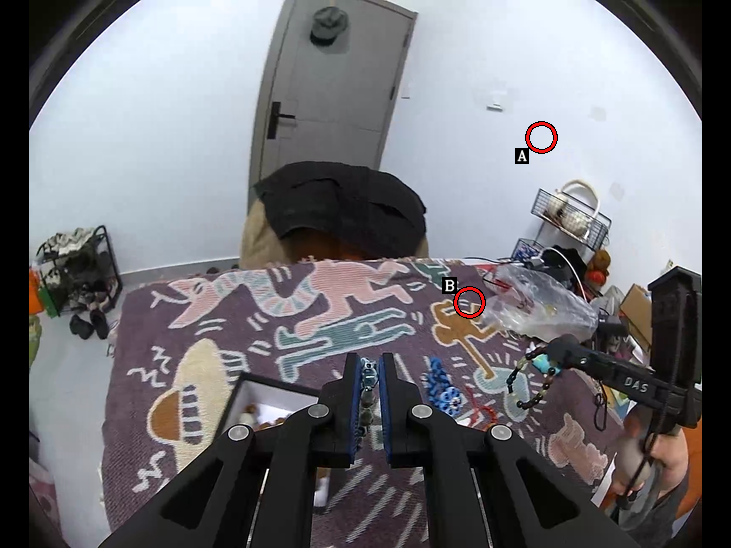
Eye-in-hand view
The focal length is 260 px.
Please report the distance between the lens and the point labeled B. ~528 mm.
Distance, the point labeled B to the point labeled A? ~795 mm.
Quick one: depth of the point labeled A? ~705 mm.
